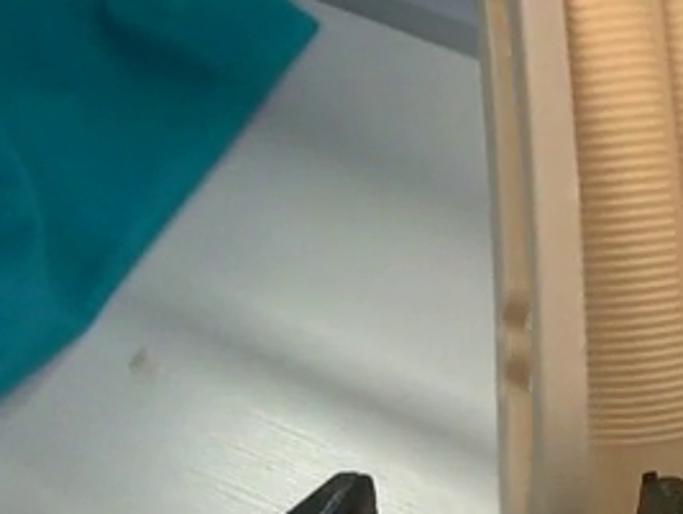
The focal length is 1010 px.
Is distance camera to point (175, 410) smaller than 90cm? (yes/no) yes
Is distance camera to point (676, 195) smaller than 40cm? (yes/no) yes
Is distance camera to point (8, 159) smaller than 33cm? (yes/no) no
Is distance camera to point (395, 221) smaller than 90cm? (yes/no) yes
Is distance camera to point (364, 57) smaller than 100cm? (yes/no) yes
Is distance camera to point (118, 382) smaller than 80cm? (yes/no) yes
